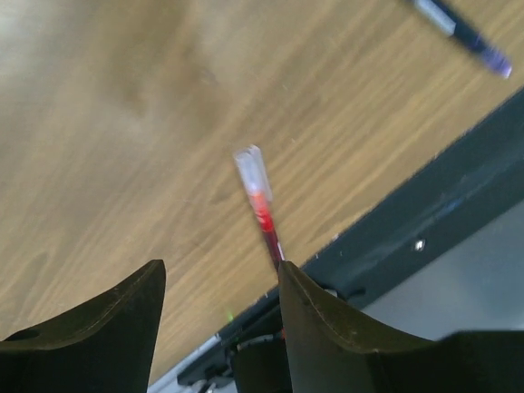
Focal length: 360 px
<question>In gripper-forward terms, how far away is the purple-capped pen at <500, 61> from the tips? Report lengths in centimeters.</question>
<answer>Around 11.9 centimeters to go.</answer>
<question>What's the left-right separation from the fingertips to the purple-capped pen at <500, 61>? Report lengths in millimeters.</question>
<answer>Maybe 159 millimeters right.</answer>
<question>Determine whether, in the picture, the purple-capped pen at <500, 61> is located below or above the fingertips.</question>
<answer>The purple-capped pen at <500, 61> appears above the fingertips in the picture.</answer>
